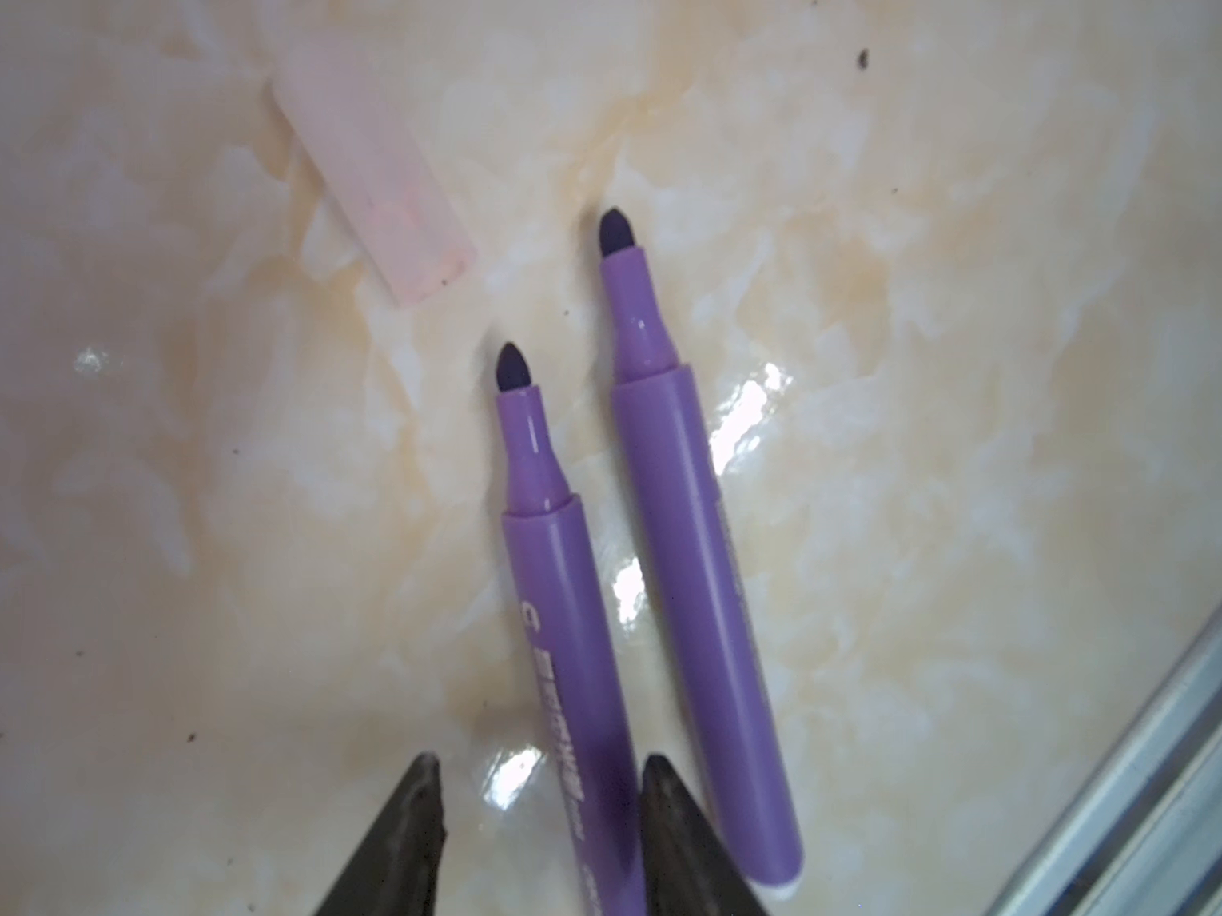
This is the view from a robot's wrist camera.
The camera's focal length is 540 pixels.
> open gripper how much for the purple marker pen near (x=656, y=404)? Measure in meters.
about 0.014 m
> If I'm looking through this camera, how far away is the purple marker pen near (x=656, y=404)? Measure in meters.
about 0.089 m
